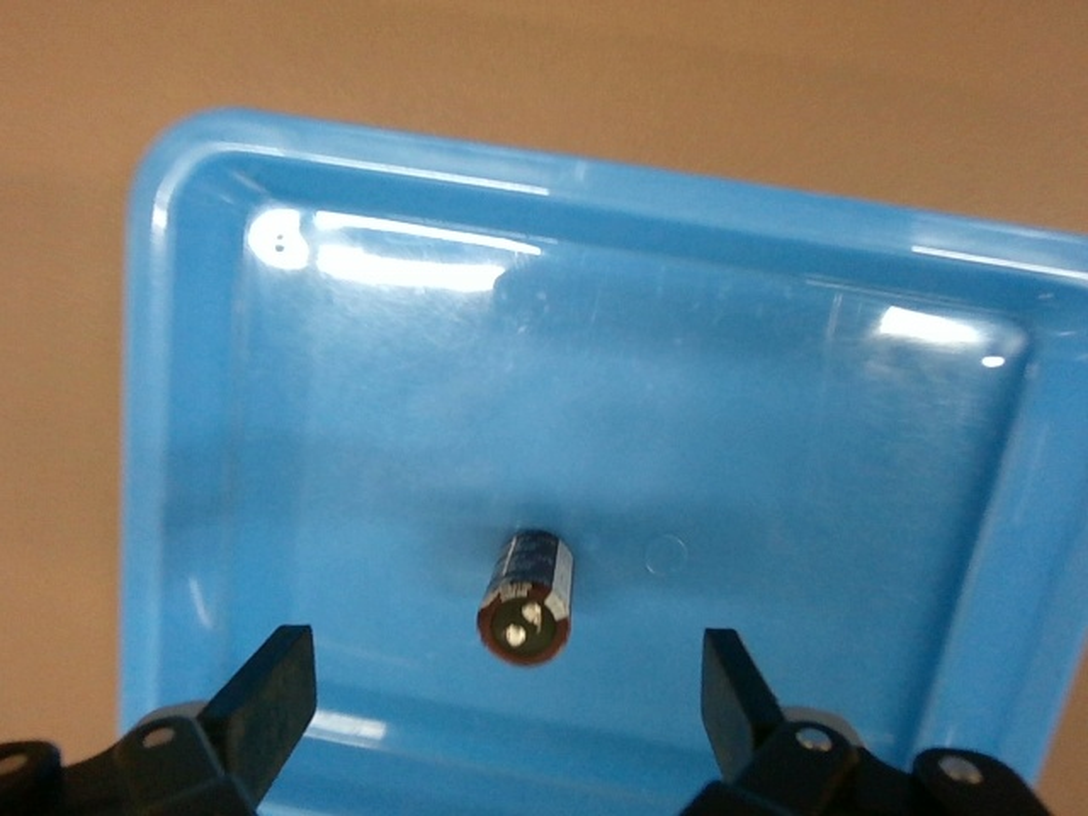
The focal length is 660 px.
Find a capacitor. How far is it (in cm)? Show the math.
Location: (522, 619)
Edge pixels: (485, 596), (570, 599)
Span in pixels = √((570 - 485)² + (599 - 596)²) = 85 px
Real span ≈ 2.7 cm
Depth = focal length · real span / span in pixels = 660 · 2.7 / 85 = 21.0 cm
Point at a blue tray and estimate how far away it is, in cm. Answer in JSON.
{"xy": [787, 412], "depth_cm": 23.8}
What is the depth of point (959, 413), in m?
0.235
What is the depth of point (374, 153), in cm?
19.8
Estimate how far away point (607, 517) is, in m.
0.251
